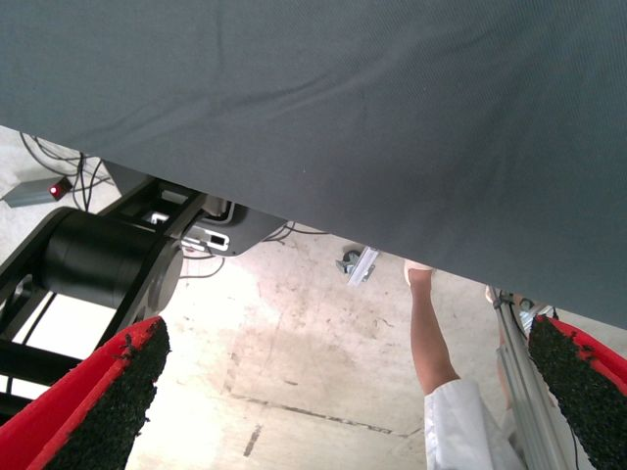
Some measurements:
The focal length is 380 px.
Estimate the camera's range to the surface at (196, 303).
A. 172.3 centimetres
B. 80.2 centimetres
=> A
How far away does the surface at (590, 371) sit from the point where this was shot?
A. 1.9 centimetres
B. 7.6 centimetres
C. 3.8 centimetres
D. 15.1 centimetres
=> B
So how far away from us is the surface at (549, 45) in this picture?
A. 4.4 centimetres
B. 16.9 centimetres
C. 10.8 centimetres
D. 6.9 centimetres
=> B
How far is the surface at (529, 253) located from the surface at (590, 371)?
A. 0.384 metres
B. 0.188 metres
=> B
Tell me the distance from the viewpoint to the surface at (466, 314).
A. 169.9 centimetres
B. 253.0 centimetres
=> A
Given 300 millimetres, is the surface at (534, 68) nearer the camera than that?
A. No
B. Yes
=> B
